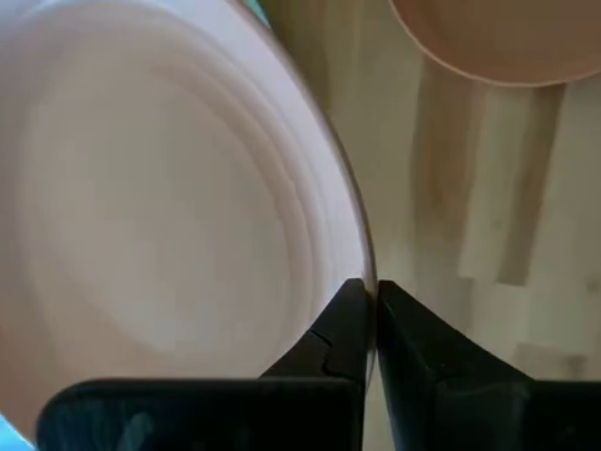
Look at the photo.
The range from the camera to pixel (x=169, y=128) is 14 centimetres.
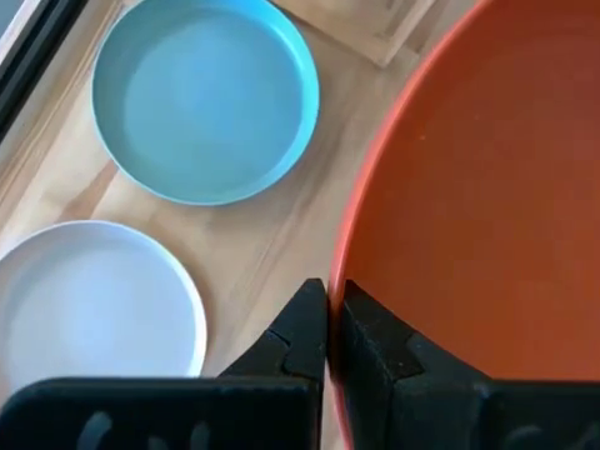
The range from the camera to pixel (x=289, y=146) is 36 centimetres.
